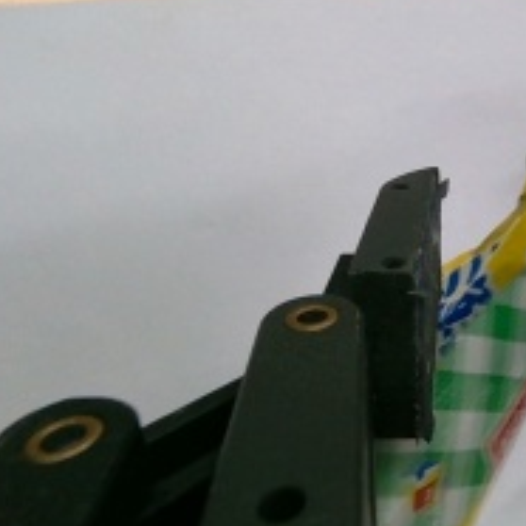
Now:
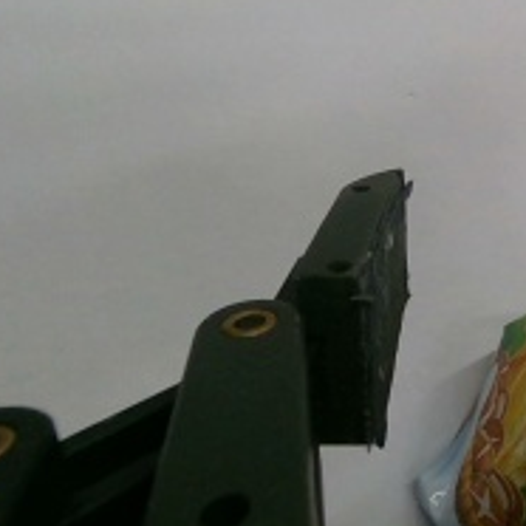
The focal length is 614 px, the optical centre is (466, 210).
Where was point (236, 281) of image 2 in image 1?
[39, 395]
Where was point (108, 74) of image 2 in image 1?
out of view
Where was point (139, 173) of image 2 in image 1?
out of view
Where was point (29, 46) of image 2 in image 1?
out of view
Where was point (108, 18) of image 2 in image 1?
out of view
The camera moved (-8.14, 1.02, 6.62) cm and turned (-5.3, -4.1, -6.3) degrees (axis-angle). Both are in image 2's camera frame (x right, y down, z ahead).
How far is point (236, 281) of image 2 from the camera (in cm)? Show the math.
In image 1: (39, 395)
Lens distortion: too large to triangulate
Depth ≈ 17.4 cm
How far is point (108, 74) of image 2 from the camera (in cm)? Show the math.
In image 1: out of view, so can't triangulate
Depth ≈ 18.5 cm
